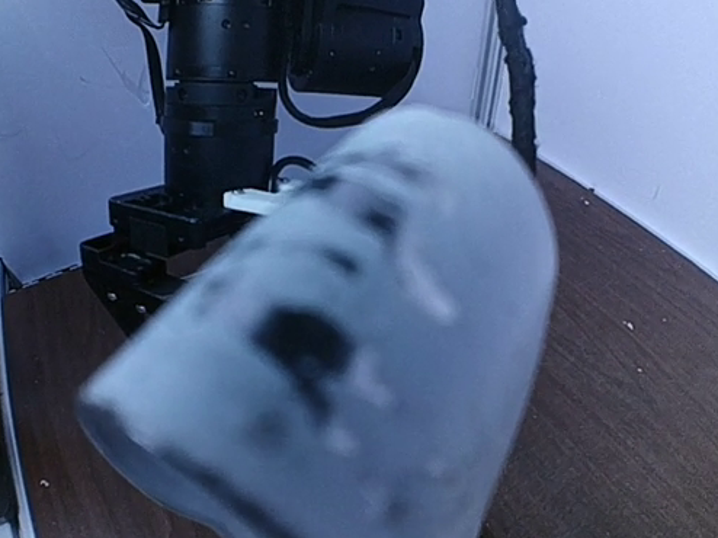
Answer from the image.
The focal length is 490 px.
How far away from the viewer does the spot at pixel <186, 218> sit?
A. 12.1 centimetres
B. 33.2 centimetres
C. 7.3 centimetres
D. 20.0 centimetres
D. 20.0 centimetres

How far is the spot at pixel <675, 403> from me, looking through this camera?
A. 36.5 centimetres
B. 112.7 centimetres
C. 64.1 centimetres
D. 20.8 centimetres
A. 36.5 centimetres

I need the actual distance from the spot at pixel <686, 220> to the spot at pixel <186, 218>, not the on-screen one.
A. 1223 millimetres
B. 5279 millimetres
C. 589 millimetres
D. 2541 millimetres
C. 589 millimetres

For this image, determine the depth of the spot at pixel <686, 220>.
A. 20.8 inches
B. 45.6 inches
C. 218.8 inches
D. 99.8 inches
A. 20.8 inches

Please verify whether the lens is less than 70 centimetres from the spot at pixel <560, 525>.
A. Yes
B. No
A. Yes

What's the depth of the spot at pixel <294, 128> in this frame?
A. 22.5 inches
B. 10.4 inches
A. 22.5 inches

